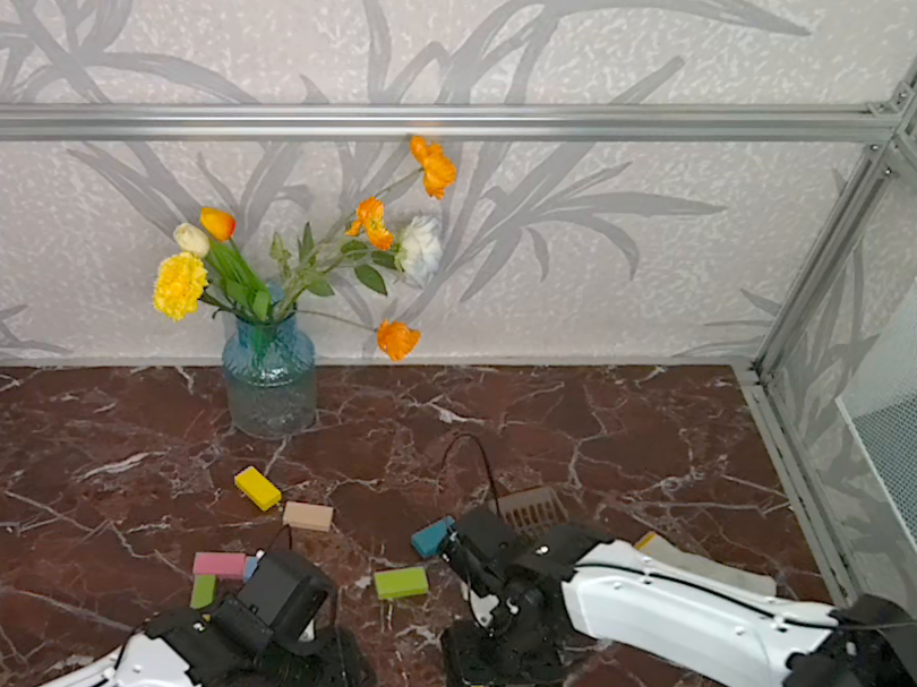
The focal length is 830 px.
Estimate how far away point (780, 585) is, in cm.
99.9
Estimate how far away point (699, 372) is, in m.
1.234
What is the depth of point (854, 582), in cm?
106.0
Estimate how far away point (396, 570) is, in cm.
101.3
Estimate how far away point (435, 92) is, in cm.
96.3
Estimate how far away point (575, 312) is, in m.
1.218
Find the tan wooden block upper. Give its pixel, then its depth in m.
(301, 516), 1.059 m
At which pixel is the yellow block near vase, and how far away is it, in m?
(253, 482), 1.092 m
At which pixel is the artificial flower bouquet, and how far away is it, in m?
(199, 273), 0.924 m
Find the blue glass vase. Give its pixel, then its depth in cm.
(270, 369), 105.9 cm
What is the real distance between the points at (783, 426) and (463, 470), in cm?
49.9
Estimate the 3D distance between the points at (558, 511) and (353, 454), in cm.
28.1
